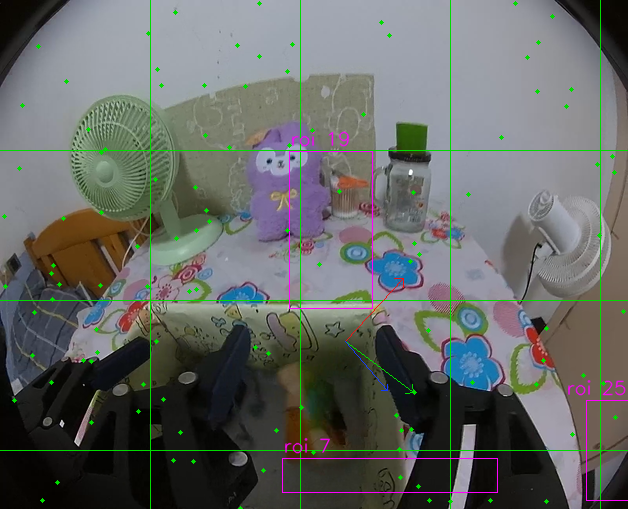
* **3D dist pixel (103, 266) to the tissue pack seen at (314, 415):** 864 millimeters.
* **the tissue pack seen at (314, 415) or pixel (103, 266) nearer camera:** The tissue pack seen at (314, 415).
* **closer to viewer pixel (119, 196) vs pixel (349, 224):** Pixel (119, 196).
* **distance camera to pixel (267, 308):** 162 millimeters.
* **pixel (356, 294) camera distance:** 296 millimeters.
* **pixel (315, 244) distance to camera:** 393 millimeters.
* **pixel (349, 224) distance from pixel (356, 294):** 178 millimeters.
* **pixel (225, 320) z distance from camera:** 167 millimeters.
